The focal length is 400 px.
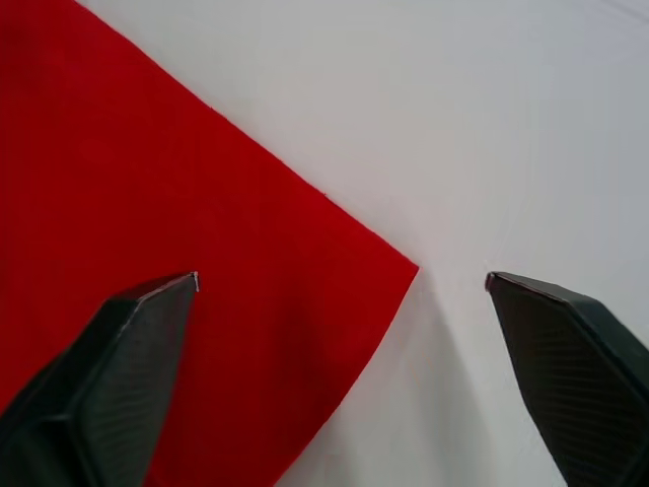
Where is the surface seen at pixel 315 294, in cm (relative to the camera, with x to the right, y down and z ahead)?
(-0.3, 1.7, 12.6)

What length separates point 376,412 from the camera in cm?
11.5

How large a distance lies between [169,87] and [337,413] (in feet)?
0.47

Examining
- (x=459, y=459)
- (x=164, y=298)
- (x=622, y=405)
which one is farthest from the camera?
(x=459, y=459)

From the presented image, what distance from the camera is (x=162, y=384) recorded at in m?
0.07

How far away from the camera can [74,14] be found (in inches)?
6.81

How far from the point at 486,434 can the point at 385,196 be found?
82 mm

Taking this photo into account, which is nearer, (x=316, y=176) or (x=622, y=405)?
(x=622, y=405)

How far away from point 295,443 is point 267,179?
88 mm

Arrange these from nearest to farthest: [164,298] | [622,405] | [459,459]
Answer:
[622,405] < [164,298] < [459,459]

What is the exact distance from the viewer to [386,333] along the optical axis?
4.88 inches

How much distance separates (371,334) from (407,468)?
3.8 cm

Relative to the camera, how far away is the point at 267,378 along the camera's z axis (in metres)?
0.11

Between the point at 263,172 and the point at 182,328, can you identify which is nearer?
the point at 182,328

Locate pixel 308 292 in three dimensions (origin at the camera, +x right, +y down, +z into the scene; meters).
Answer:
(-0.005, 0.016, 0.125)

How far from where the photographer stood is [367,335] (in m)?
0.12

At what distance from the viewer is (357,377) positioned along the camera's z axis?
0.388ft

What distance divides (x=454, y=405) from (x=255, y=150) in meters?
0.11

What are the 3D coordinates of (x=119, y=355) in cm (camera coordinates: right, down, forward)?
(-3.2, 1.8, 6.1)

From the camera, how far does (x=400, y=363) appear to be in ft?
0.40

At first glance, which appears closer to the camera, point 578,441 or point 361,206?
point 578,441

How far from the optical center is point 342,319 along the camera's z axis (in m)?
0.12

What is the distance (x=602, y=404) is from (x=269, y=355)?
0.08 meters
